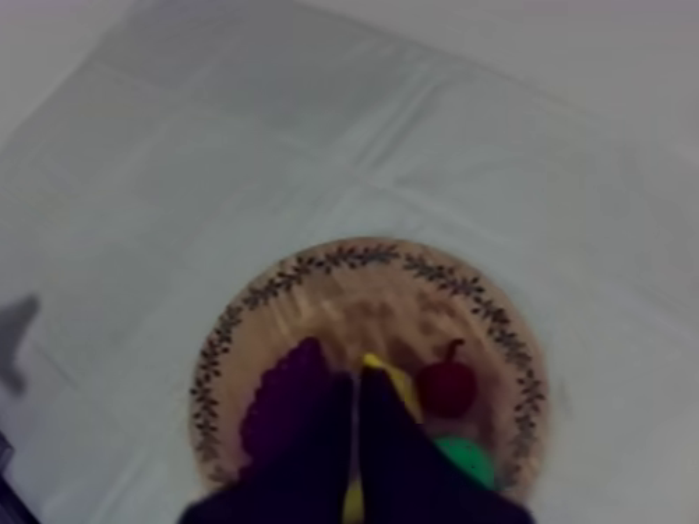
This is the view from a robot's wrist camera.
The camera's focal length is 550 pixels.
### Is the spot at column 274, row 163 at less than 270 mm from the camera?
no

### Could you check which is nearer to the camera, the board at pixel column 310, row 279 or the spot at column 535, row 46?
the board at pixel column 310, row 279

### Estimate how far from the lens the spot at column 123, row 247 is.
about 541 mm

